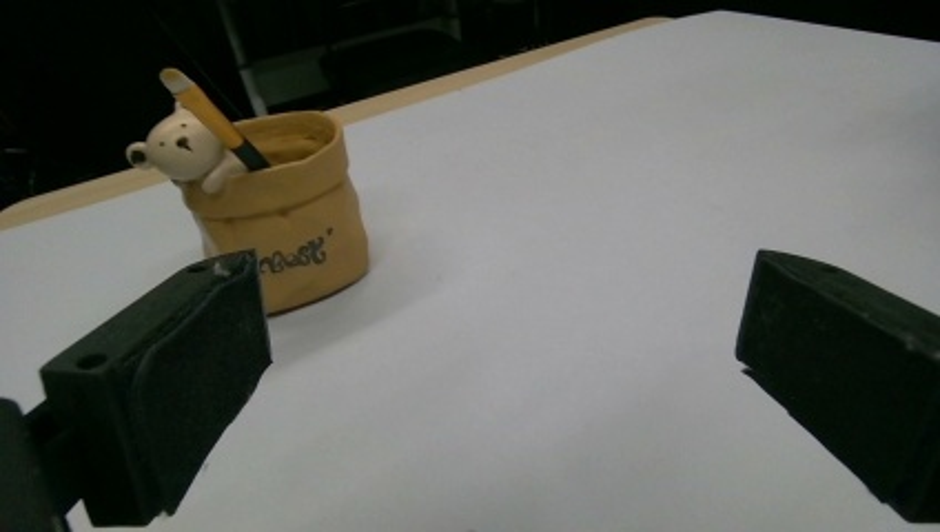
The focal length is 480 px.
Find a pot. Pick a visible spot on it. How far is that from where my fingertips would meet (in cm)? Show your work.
Where the fingertips would meet: pixel (512, 274), depth ≈ 11.2 cm
Pot: pixel (280, 211), depth ≈ 21.1 cm
Forward = object depth − fingertip depth = 21.1 − 11.2 = 9.9 cm
Right of the fingertips ≈ -9.3 cm
Down from the fingertips ≈ -2.6 cm
Straight-line distance = √(forward² + right² + down²) = √(9.9² + (-9.3)² + (-2.6)²) = 13.8 cm
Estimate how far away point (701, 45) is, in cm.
51.5
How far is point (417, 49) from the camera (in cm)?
132.0
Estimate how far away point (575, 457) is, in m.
0.174
